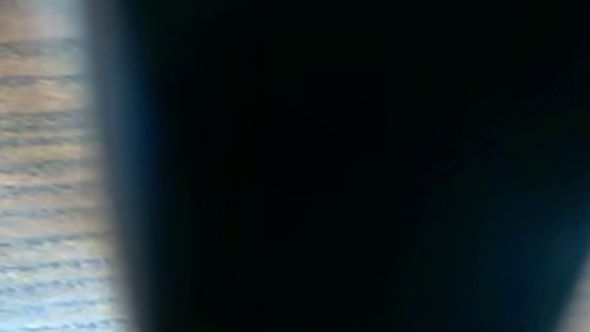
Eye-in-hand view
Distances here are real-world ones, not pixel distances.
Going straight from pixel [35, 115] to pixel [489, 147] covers 15.7 cm.
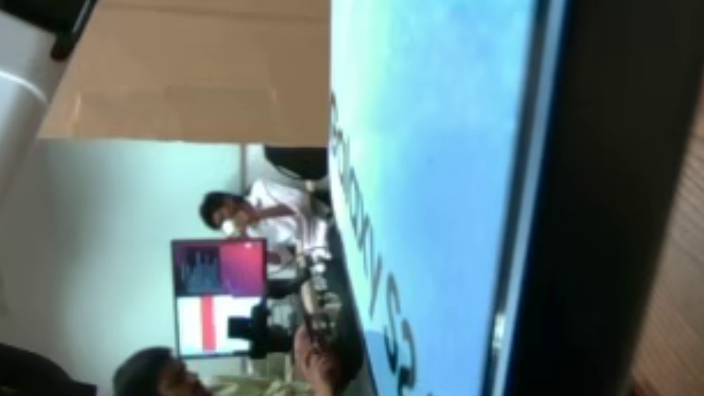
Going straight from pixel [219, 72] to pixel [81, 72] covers 15.7 cm.
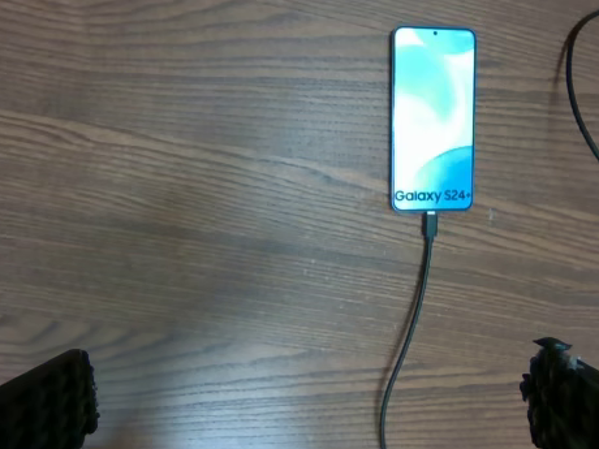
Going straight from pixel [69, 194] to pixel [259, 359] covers 21.0 cm.
